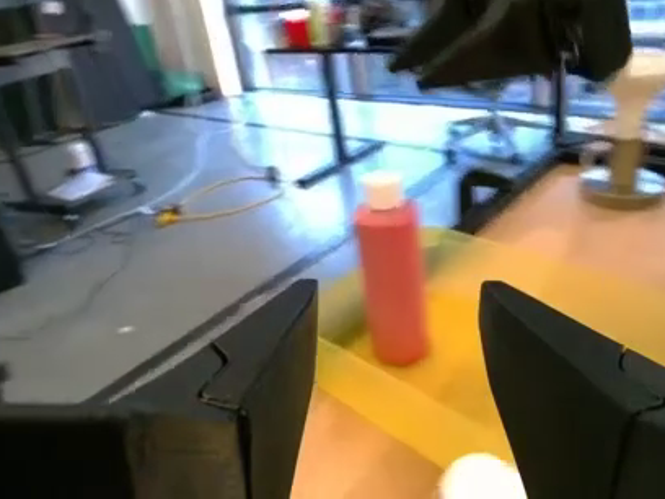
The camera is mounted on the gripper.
forward gripper travel left to the white cap at x=382, y=181 (metres): 0.276
tool tip to the red-labelled bottle at x=385, y=219 along axis (metres): 0.265
